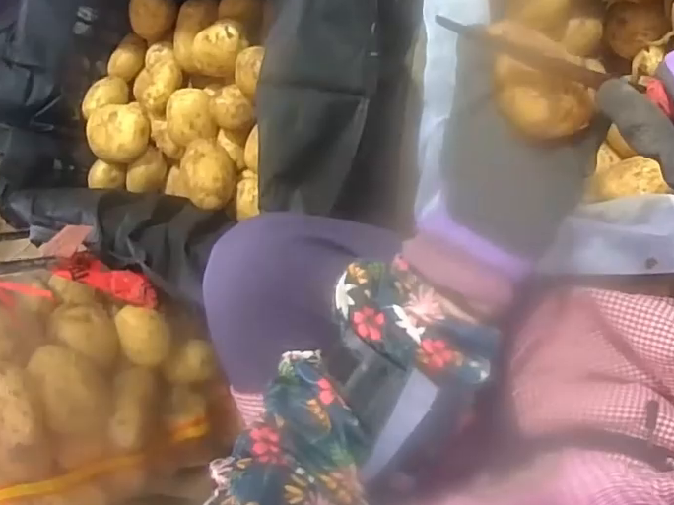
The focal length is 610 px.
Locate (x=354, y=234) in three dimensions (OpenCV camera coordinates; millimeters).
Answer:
(12, -12, 404)

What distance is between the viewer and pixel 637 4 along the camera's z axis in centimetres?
48.7

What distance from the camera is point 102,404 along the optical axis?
559 mm

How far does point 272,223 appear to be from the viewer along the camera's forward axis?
414 mm

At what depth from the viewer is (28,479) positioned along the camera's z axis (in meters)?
0.507

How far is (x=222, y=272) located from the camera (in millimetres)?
410

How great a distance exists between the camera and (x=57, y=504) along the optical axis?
0.559 meters

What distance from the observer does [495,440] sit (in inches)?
14.67

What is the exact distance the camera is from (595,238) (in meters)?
0.396

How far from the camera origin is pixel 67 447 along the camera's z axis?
0.540 meters

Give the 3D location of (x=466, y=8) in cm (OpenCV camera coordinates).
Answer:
(9.6, -19.3, 44.5)
